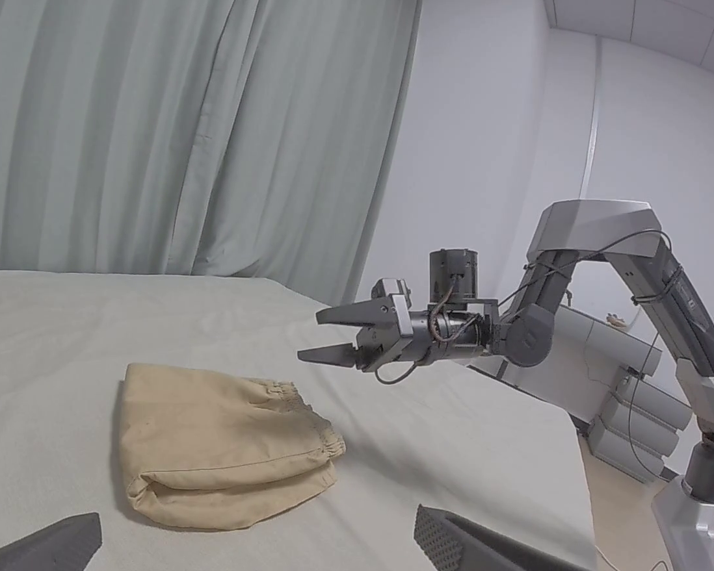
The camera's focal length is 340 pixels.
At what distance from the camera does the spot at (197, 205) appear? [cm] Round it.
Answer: ~123 cm
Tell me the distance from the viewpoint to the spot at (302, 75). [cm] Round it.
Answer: ~151 cm
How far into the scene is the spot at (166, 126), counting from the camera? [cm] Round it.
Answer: ~106 cm
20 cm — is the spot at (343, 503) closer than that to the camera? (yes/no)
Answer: No
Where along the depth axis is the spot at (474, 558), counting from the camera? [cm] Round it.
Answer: ~6 cm
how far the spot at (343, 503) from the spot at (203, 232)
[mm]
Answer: ~1317 mm
